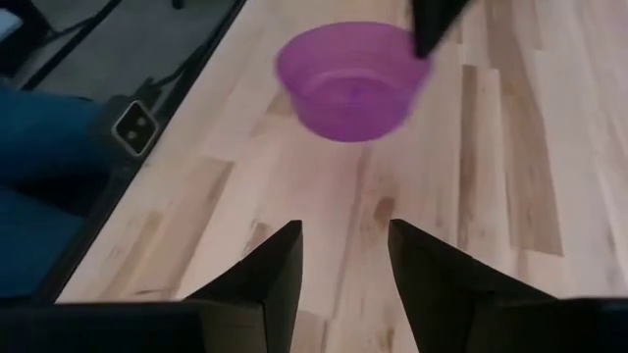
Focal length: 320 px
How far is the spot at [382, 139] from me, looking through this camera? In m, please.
The depth is 0.343 m.
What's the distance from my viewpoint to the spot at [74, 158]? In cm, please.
Its depth is about 64.2 cm.
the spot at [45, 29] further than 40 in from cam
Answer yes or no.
Yes.
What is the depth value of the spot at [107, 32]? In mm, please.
I'd estimate 1965 mm.
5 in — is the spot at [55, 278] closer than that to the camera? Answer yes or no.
No.
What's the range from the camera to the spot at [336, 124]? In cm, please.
Close to 23.5 cm.
